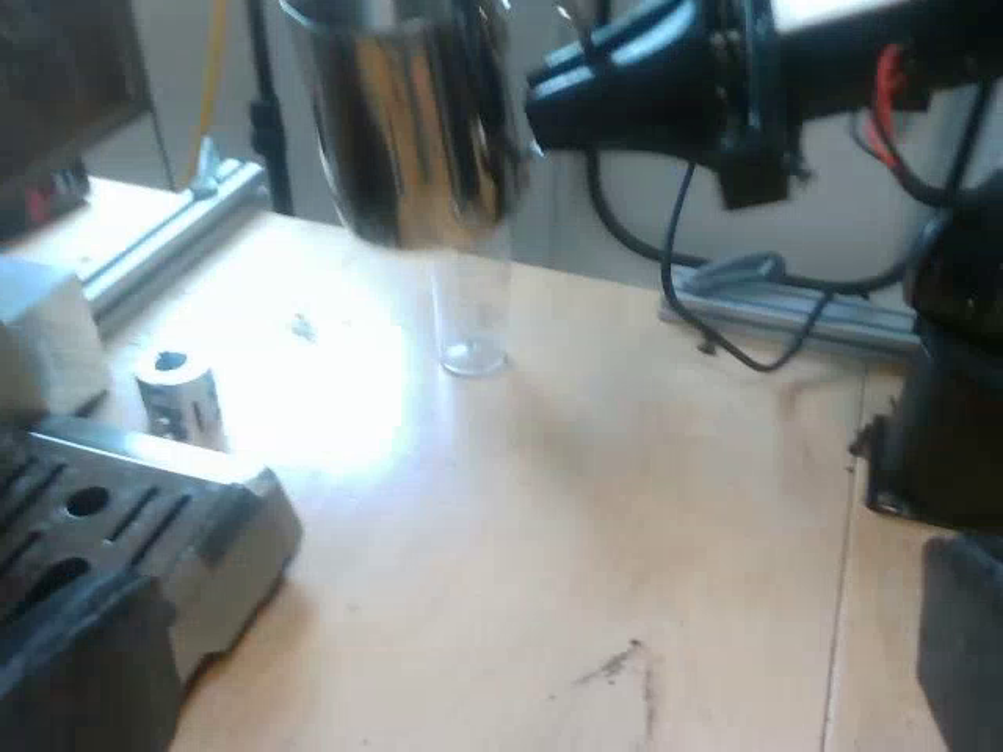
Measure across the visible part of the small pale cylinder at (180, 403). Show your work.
True size ~ 3.8 cm
Edges: (145, 410), (217, 396)
Size in pixels = sqrt((217 - 145)**2 + (410 - 396)**2) = 73 px
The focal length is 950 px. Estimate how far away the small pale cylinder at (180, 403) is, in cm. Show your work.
Depth = focal length * true size / size in pixels = 950 * 3.8 / 73 = 49.5 cm
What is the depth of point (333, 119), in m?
0.354
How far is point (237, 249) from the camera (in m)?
0.695
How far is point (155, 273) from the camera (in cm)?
64.1
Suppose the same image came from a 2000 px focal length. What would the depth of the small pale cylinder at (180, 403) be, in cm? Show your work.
Depth = focal length * true size / size in pixels = 2000 * 3.8 / 73 = 104.1 cm
